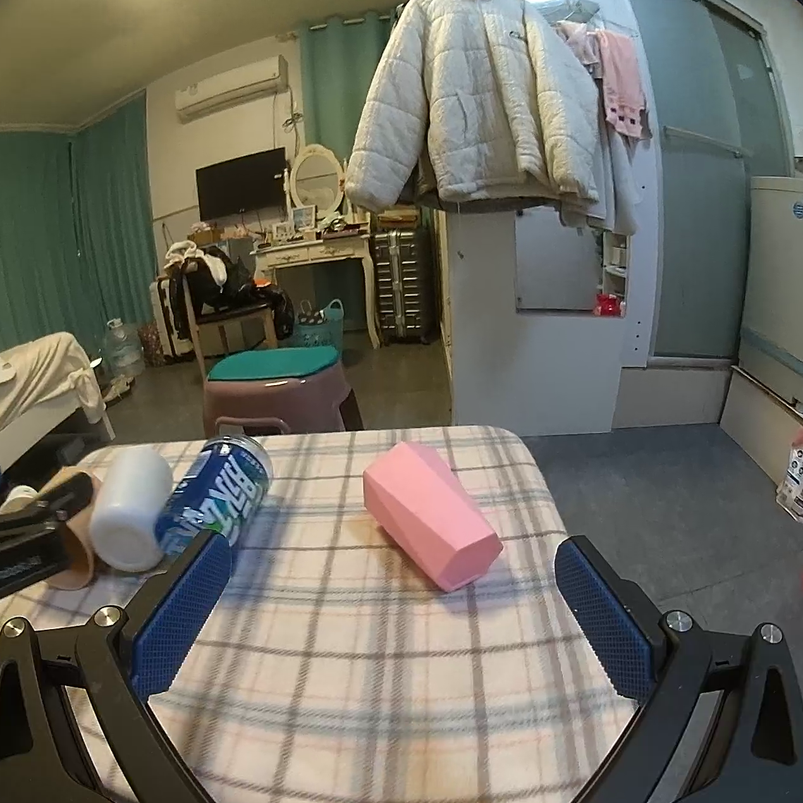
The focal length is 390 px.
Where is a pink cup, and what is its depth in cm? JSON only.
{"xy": [430, 516], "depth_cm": 23.5}
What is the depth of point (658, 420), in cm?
130.1
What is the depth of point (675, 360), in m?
1.20
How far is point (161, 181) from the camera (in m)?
2.29
